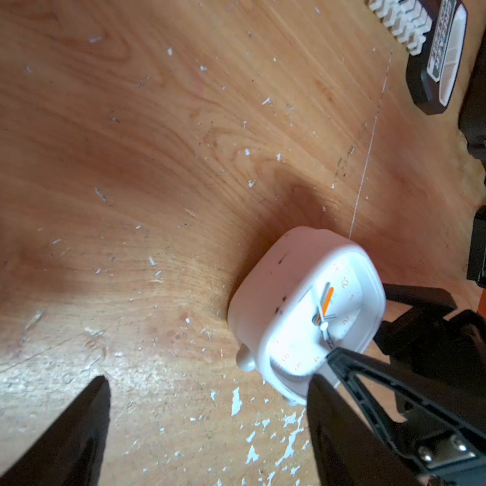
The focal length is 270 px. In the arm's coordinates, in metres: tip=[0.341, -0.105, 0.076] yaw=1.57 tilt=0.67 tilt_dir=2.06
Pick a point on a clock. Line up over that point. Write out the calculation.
Clock: at (281, 314)
Where the gripper would land: (145, 323)
Gap right in the picture: about 0.061 m
Gap up in the picture: about 0.003 m
Picture right, in the arm's axes = (cos(yaw), sin(yaw)) = (cos(1.57), sin(1.57)) = (0.001, 1.000)
Picture up, in the arm's axes = (-sin(yaw), cos(yaw)) = (-1.000, 0.001)
Move = gap right * picture right + gap up * picture up = 0.061 * (0.001, 1.000) + 0.003 * (-1.000, 0.001) = (-0.003, 0.061) m
New position = tip + move = (0.341, -0.105) + (-0.003, 0.061) = (0.338, -0.044) m
Distance to move = sqrt((-0.003)^2 + 0.061^2) = 0.061 m
Lined up before the move (within 0.02 m)? 0.061 >= 0.02, so no
